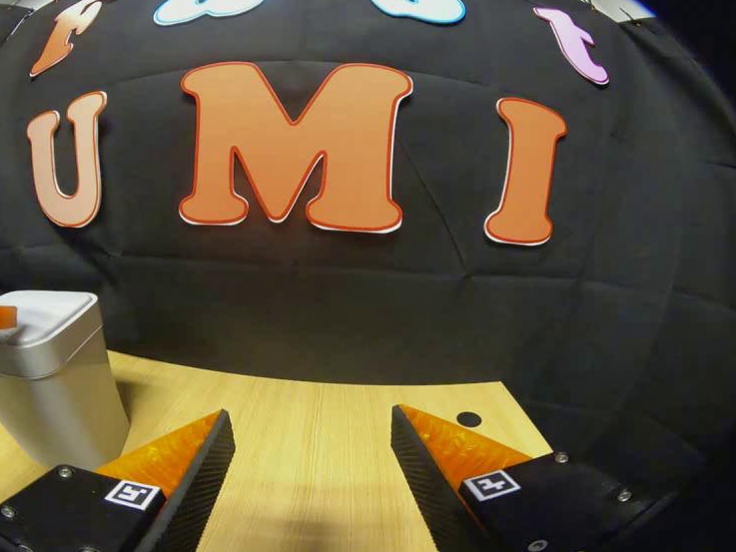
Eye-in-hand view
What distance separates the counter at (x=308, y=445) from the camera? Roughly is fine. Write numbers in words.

Fifty-two centimetres.

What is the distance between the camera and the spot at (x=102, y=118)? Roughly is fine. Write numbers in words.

Thirty-eight centimetres.

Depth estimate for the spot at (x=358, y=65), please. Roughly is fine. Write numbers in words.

Forty-four centimetres.

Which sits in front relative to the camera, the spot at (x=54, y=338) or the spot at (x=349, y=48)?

The spot at (x=54, y=338).

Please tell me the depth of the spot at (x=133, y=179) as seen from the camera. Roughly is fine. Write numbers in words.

Forty-five centimetres.

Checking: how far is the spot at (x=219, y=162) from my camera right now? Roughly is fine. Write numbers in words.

Forty-eight centimetres.

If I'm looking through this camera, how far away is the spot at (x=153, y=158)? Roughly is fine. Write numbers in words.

Forty-four centimetres.

